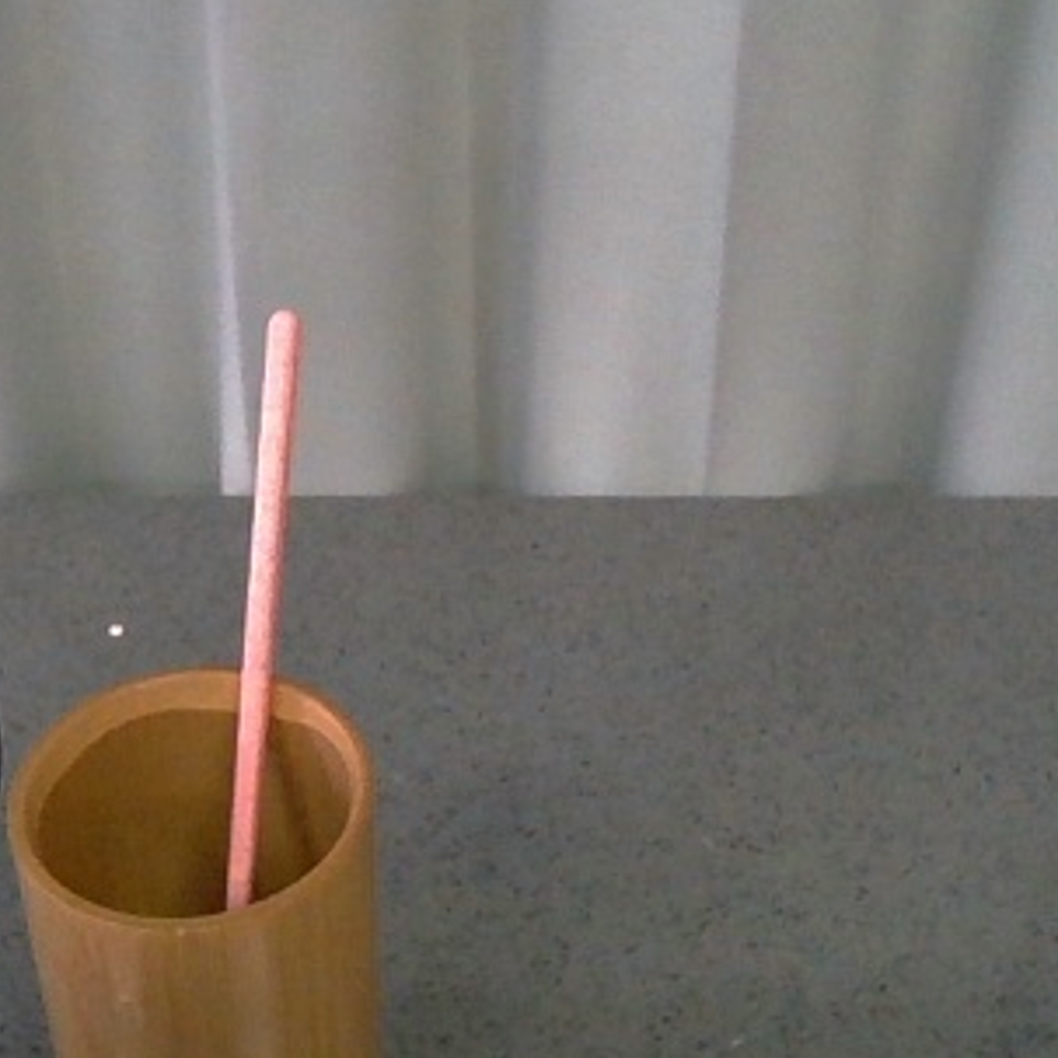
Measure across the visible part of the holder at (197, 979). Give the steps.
True size ~ 7.4 cm
Opposite edges: (37, 949), (375, 939)
Size in pixels = sqrt((375 - 37)**2 + (949 - 939)**2) = 338 px
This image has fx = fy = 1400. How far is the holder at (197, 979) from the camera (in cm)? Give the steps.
Depth = focal length * true size / size in pixels = 1400 * 7.4 / 338 = 30.7 cm
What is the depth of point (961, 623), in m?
0.558
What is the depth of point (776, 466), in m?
0.633
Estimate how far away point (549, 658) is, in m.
0.538
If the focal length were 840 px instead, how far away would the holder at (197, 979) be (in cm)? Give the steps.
Depth = focal length * true size / size in pixels = 840 * 7.4 / 338 = 18.4 cm
